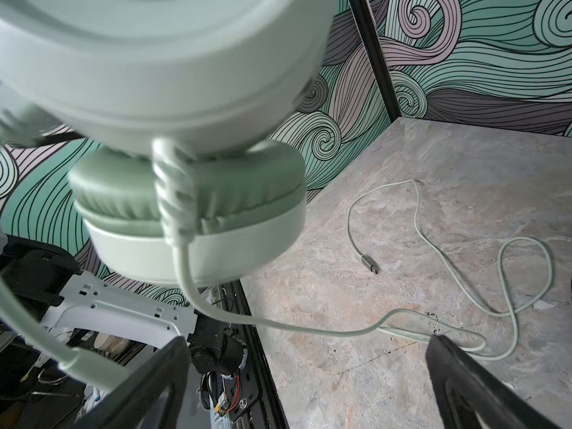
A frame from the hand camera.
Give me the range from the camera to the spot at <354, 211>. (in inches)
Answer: 24.6 in
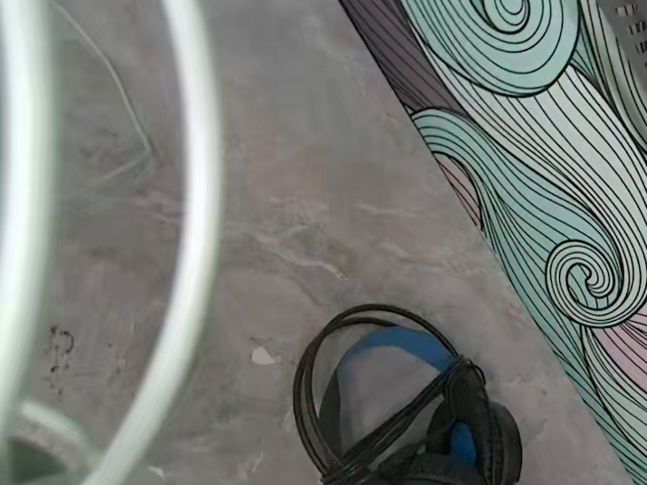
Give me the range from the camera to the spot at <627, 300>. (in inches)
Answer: 24.9 in
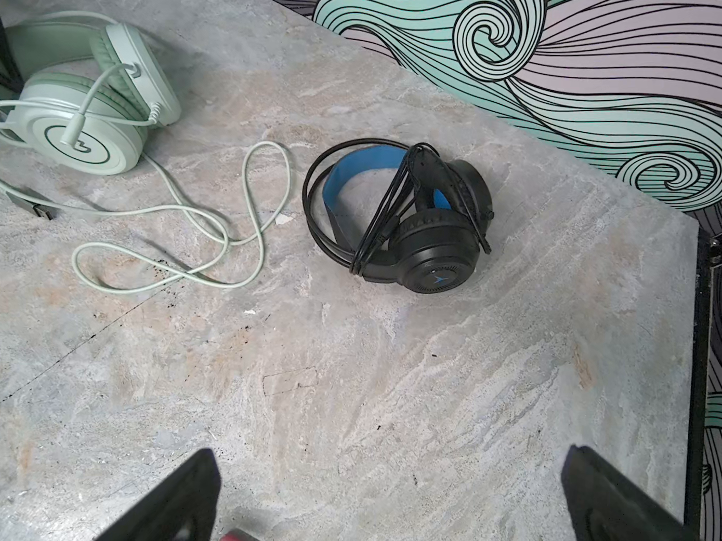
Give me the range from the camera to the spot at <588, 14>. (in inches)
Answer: 15.8 in
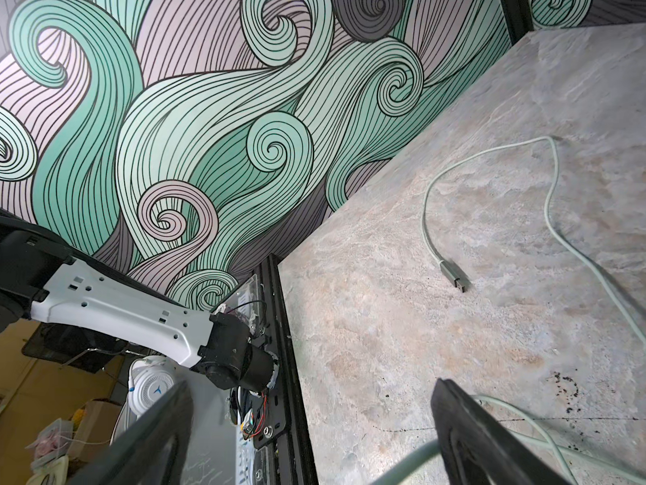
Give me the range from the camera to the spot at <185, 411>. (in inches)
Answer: 3.3 in
